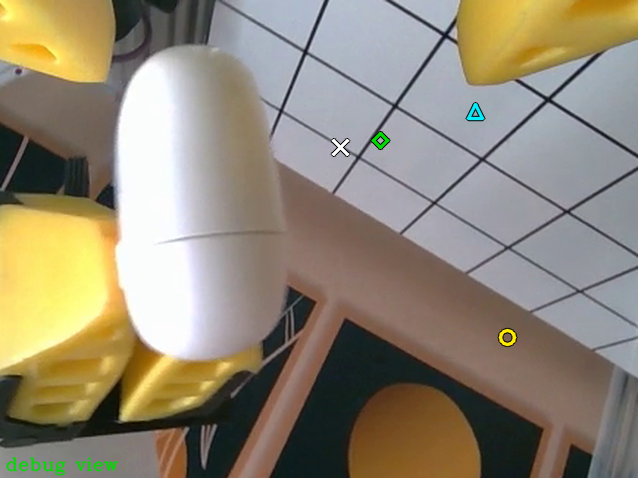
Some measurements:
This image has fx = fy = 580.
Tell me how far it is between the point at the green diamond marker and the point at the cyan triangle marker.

~0.116 m

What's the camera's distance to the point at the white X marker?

Depth: 0.657 m.

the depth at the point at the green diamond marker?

The point at the green diamond marker sits about 0.620 m away.

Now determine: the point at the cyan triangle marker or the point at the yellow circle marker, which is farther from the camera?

Probably the point at the yellow circle marker.

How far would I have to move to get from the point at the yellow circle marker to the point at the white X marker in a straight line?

The distance is about 0.369 m.

